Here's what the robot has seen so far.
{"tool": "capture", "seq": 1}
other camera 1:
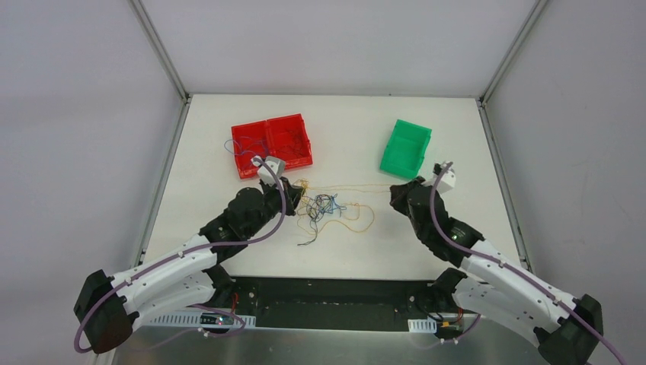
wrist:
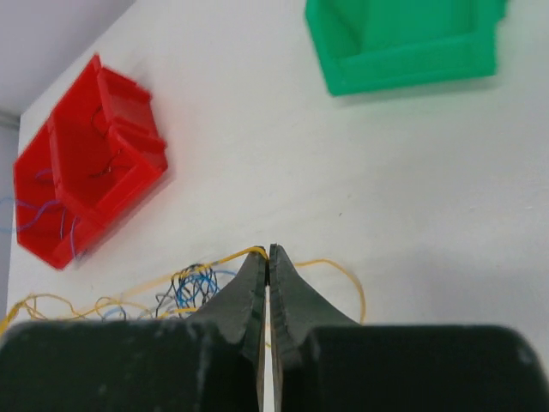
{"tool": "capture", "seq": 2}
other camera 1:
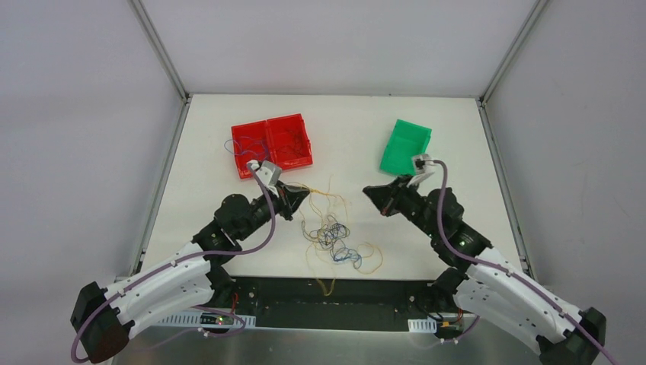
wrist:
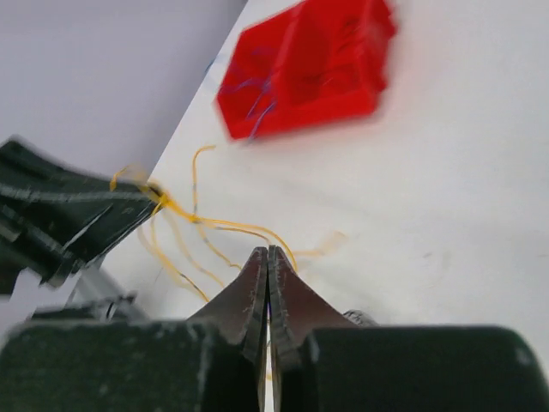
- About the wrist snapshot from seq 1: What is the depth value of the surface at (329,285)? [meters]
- approx. 0.308 meters
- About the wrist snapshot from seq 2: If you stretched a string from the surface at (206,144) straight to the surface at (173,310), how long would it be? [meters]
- approx. 0.298 meters
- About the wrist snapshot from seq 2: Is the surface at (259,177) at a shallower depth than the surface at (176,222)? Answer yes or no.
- yes
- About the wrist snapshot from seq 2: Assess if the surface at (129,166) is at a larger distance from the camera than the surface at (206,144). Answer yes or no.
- yes
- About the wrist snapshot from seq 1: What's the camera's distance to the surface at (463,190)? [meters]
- approx. 0.262 meters
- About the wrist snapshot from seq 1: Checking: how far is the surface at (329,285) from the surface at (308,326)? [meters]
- approx. 0.244 meters
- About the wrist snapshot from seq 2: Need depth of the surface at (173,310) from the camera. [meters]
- approx. 0.535 meters
